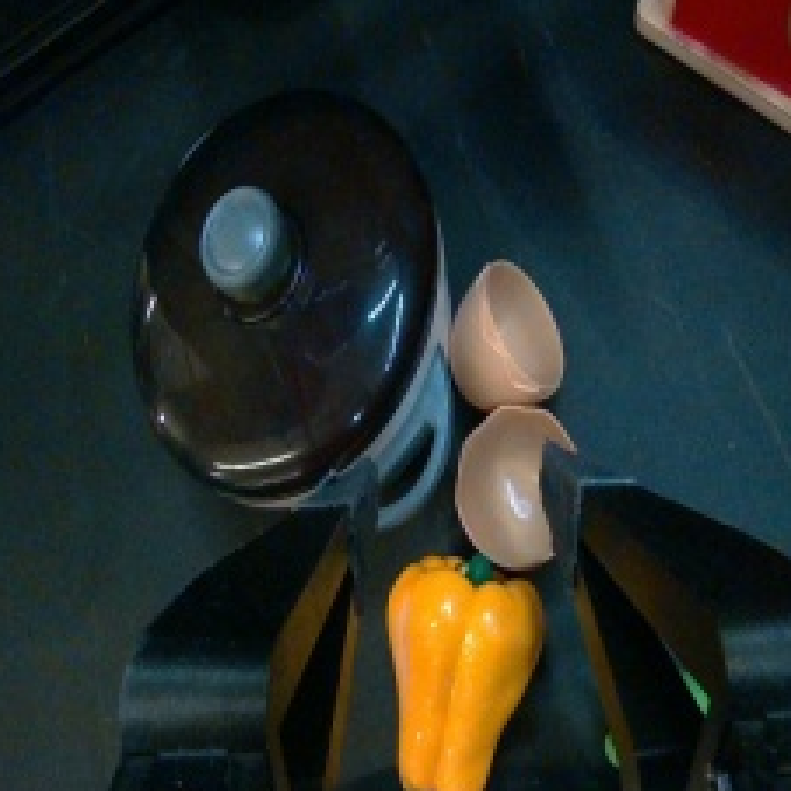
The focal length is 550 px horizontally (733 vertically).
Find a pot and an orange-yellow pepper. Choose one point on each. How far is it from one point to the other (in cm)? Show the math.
Pot: at (292, 316), depth ≈ 17.3 cm
Orange-yellow pepper: at (467, 652), depth ≈ 16.9 cm
Gap in the image plane ≈ 9.5 cm
Depth gap = 17.3 - 16.9 = 0.4 cm
Total distance = √(gap in the image plane² + depth gap²) = √(9.5² + 0.4²) = 9.5 cm
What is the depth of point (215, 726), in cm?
7.1
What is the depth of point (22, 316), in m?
0.301
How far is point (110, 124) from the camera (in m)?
0.323
